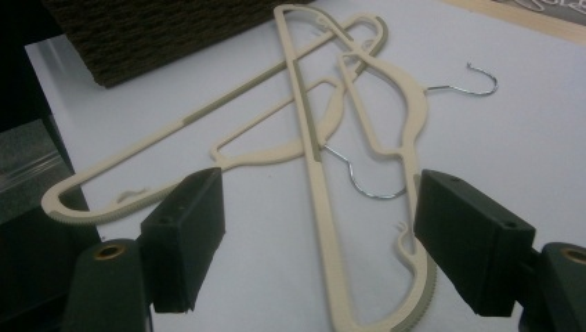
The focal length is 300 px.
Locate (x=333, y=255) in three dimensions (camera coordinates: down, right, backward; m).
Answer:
(0.060, 0.028, -0.202)

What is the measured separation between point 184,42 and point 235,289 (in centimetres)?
31.1

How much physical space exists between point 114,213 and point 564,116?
0.396m

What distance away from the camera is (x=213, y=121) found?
0.997ft

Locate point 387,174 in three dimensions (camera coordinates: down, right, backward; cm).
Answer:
(0.7, 7.7, -24.4)

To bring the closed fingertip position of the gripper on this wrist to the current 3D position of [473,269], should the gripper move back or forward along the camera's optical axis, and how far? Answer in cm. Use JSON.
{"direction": "back", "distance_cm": 3.8}

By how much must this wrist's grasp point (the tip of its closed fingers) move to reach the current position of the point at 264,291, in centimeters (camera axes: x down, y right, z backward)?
(7.4, -2.7, -8.1)

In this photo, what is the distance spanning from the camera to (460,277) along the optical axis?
0.079 meters

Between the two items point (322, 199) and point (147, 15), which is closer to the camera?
point (322, 199)

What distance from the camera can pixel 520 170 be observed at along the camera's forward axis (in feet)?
0.772

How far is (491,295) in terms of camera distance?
71 millimetres

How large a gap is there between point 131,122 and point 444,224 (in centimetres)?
31.7

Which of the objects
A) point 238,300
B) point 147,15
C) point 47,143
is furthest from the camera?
point 47,143

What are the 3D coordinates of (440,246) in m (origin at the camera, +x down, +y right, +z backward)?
(0.024, 0.043, -0.087)

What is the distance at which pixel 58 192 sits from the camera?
255mm

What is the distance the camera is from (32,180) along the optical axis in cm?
121.5

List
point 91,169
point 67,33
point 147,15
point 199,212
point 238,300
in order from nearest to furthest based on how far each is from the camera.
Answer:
point 199,212 < point 238,300 < point 91,169 < point 67,33 < point 147,15

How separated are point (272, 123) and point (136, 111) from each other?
0.156 m

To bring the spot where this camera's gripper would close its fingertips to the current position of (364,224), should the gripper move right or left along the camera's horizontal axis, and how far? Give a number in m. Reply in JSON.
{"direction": "right", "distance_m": 0.043}

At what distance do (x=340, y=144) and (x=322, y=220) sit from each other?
0.080 meters

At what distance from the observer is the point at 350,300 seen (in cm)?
18.6

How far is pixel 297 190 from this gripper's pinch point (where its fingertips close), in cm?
13.0

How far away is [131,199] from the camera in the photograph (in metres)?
0.244

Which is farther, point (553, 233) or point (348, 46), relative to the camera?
point (348, 46)

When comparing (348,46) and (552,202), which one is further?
(348,46)

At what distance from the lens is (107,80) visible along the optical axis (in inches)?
13.79

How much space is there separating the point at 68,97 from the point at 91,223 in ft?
0.662
